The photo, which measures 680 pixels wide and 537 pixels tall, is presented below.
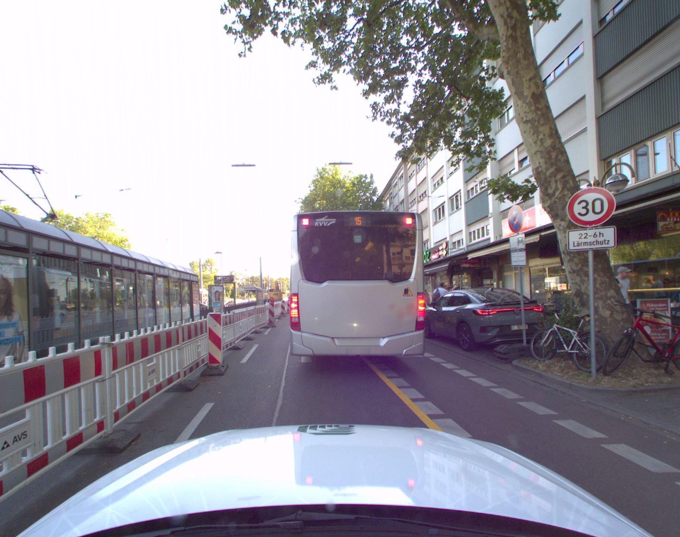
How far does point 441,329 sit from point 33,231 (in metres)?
9.92

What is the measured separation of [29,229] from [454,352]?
9485 millimetres

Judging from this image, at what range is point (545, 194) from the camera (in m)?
6.22

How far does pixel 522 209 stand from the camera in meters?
7.44

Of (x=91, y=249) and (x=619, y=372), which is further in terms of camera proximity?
(x=91, y=249)

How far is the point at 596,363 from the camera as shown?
588 centimetres

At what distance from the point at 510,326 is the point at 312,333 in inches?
197

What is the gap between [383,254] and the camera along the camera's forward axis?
6461mm

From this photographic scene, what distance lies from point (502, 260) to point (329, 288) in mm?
16019

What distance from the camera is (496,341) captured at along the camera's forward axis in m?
8.51

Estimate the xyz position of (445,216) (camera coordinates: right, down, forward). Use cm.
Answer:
(821, -396, 2824)

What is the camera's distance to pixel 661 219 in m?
9.00

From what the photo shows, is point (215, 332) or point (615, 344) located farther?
point (215, 332)

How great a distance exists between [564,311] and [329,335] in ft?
13.9

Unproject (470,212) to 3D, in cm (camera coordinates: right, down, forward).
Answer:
(822, -347, 2297)

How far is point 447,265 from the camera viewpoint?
86.5 ft

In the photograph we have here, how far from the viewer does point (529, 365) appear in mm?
6636

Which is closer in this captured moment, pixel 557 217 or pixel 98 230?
pixel 557 217

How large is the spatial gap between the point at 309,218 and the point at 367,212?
3.68 feet

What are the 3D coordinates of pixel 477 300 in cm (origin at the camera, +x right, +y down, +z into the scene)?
(343, 83, 895)

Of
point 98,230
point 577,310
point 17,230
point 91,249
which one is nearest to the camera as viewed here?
point 17,230

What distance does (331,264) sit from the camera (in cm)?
645

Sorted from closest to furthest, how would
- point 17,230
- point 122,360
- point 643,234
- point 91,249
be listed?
point 122,360, point 17,230, point 91,249, point 643,234
